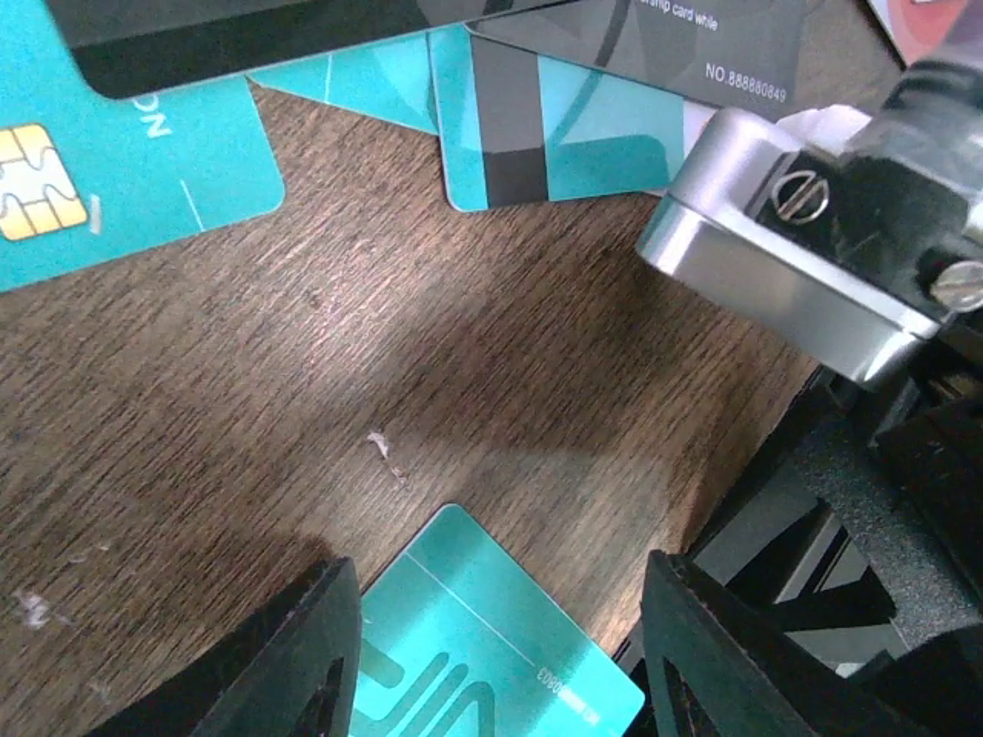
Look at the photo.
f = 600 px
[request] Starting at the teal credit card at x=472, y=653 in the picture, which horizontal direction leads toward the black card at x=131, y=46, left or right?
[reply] left
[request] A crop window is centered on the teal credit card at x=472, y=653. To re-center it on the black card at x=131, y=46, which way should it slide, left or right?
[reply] left
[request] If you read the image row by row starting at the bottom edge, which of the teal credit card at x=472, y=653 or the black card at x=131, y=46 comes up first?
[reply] the teal credit card
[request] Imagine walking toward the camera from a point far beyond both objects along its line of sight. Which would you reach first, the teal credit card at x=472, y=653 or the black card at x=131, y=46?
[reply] the teal credit card
